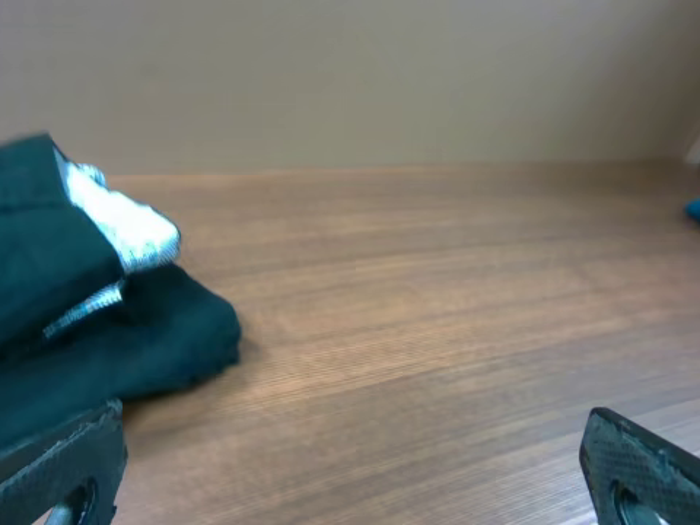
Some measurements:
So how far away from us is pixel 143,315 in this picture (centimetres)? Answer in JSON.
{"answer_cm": 29.9}

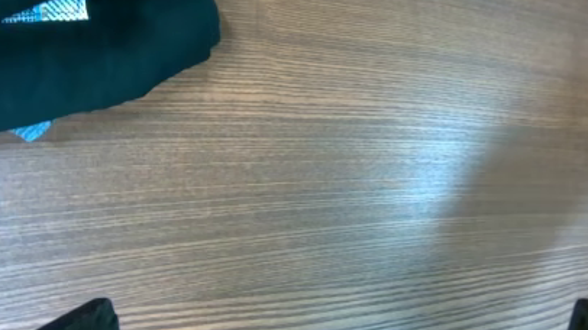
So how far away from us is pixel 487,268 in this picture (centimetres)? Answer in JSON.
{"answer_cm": 39.7}

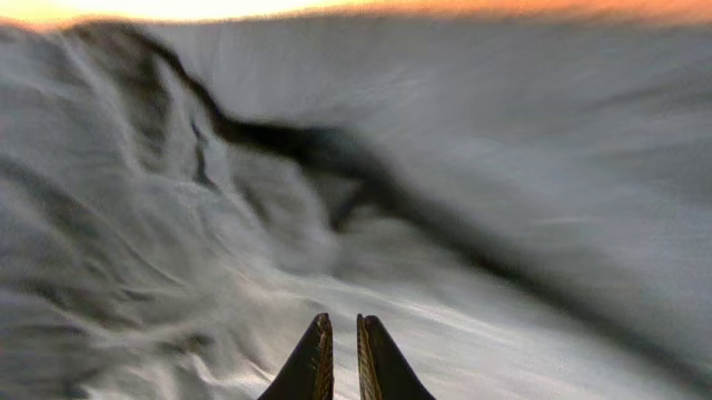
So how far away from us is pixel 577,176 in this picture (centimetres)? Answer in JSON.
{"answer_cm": 12.0}

